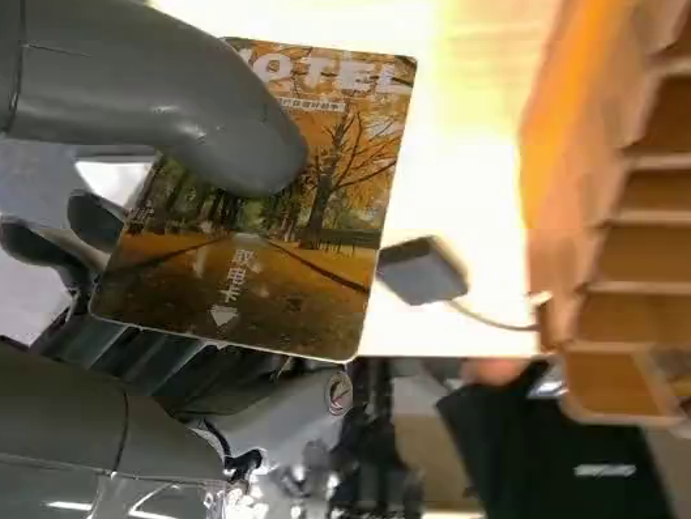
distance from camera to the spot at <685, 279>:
20.8 centimeters
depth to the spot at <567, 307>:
22.7 centimeters
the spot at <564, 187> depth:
23.2 centimeters
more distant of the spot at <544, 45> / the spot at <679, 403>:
the spot at <544, 45>
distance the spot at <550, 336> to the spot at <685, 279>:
5.7 centimeters
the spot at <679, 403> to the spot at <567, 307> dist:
5.1 centimeters
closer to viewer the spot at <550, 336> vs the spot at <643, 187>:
the spot at <643, 187>
